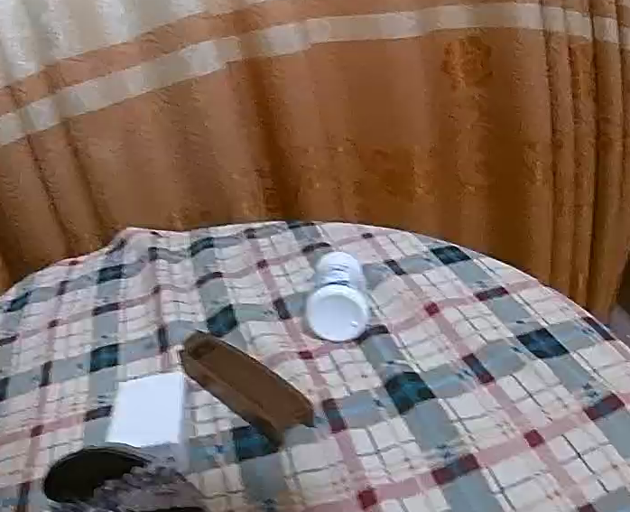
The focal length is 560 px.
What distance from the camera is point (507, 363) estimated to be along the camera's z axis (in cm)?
26.8

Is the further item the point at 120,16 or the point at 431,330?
the point at 120,16

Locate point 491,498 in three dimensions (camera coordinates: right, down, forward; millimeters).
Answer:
(74, 91, 200)

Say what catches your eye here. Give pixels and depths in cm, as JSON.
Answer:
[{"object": "white bottle", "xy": [338, 310], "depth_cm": 30.5}, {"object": "white block", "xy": [146, 411], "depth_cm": 24.9}, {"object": "brown case", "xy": [246, 388], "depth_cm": 26.6}, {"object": "plaid cloth", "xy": [471, 482], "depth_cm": 20.9}]

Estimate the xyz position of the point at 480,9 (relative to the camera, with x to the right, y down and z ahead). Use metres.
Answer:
(0.234, -0.347, 0.687)

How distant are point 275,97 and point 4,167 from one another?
0.32 m

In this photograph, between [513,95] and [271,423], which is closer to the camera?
[271,423]

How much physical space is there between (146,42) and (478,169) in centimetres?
48.7

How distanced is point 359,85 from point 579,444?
0.57m

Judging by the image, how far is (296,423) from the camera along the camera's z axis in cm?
24.9

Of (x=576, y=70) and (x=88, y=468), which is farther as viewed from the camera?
(x=576, y=70)

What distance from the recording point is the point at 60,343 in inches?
13.74

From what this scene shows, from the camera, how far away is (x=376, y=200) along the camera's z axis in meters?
0.76

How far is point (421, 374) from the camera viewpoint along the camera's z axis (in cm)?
27.6

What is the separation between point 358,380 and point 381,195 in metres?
0.51

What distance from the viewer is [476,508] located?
7.76 inches

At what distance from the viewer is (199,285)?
386 mm

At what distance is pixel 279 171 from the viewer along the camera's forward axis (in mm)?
661
